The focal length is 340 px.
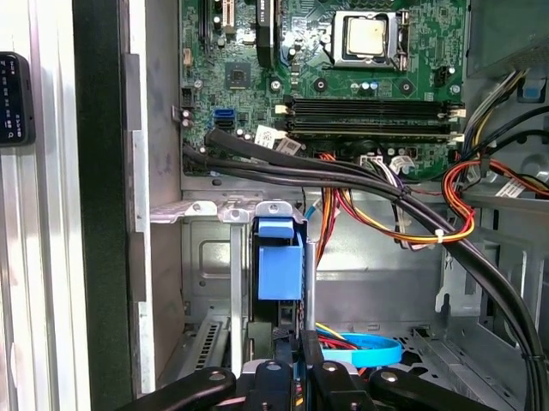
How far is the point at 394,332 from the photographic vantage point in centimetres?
33.0

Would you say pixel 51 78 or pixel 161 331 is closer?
pixel 161 331

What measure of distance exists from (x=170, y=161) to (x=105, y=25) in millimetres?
139

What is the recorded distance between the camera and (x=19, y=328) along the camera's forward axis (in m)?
0.33

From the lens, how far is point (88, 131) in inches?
5.44

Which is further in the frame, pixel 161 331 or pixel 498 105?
pixel 498 105

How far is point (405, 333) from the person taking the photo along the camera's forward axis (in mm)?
329

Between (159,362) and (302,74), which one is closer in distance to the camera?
(159,362)

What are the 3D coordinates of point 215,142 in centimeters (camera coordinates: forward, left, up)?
(23.9, 4.1, 4.7)

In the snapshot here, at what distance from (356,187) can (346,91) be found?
103mm

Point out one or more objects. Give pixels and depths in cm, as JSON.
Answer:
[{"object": "disk", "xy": [279, 270], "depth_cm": 16.2}]

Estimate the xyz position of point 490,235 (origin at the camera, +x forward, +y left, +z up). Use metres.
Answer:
(0.260, -0.167, -0.020)

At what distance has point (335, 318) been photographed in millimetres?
327

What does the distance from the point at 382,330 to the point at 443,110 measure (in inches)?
8.29

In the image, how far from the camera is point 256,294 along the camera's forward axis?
16.6 cm

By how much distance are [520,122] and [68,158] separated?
397 mm

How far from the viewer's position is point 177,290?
29.2 cm

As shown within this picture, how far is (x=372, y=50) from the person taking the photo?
0.28 metres
